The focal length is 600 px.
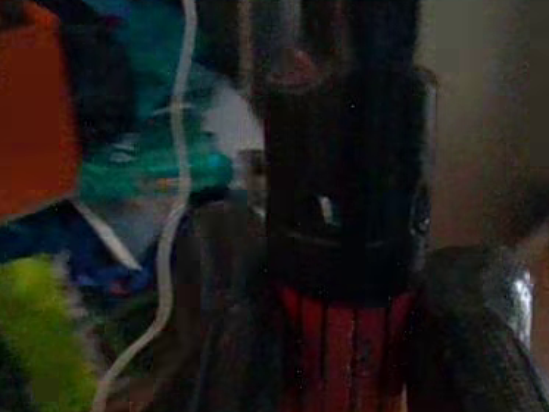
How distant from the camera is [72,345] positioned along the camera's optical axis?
2.912ft

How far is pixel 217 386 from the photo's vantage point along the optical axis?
0.066 meters

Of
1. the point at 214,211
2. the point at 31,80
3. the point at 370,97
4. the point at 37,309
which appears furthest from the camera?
the point at 37,309

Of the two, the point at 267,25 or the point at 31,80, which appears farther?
the point at 267,25

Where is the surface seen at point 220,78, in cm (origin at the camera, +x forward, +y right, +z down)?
(94.6, -8.3, -19.4)

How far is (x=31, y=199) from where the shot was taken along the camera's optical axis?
2.400 ft

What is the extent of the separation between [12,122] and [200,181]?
231 millimetres

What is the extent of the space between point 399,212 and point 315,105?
16mm

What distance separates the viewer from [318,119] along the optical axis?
6.8cm

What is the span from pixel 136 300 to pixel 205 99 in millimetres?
313

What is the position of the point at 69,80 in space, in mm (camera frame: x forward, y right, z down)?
(719, -237, -145)

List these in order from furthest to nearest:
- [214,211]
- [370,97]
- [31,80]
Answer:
[31,80] > [214,211] > [370,97]

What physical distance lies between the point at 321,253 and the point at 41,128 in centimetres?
67.9

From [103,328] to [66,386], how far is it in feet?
0.392

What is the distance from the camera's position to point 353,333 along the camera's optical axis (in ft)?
0.265

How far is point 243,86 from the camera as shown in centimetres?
94.0

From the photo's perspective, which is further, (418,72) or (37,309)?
(37,309)

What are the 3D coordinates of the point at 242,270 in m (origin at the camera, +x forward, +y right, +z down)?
(0.084, -0.004, 0.009)

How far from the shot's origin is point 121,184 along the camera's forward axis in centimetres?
76.2

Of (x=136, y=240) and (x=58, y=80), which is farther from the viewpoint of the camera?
(x=136, y=240)

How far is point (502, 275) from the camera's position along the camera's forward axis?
0.083 m

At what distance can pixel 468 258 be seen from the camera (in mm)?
86
